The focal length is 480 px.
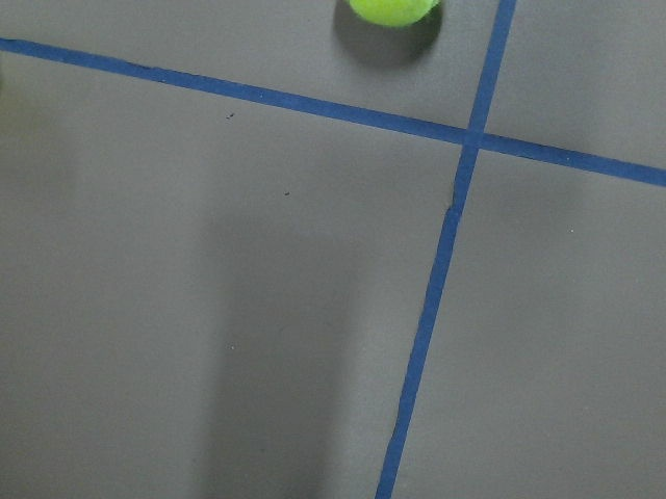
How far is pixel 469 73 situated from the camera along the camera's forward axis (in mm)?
304

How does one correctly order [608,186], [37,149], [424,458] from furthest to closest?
[37,149], [424,458], [608,186]

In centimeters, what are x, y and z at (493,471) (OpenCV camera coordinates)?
(10.4, 14.6, 31.4)

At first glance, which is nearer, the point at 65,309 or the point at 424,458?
the point at 424,458

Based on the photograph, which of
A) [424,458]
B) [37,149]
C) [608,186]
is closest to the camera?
[608,186]

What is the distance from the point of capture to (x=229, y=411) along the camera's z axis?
13.16 inches

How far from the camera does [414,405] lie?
0.318 meters

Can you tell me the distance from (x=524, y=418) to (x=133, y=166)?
1.022 ft

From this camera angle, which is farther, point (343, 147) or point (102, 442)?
point (102, 442)

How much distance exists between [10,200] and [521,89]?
1.182 feet

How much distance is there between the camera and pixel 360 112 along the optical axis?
313mm

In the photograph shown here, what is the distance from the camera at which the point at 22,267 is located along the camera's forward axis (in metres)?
0.349

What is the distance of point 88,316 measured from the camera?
0.344 meters

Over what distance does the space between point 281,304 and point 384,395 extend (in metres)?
0.092

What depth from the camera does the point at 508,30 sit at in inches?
11.77

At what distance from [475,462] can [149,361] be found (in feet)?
0.762

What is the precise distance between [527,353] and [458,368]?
4.4 centimetres

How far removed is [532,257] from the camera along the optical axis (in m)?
0.304

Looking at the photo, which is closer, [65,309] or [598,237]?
[598,237]

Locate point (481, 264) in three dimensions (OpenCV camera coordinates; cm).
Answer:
(9.4, 1.1, 30.9)

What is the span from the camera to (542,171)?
0.301m

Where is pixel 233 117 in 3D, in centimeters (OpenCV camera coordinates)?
(-6.8, -8.8, 32.4)

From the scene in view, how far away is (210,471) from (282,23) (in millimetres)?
311
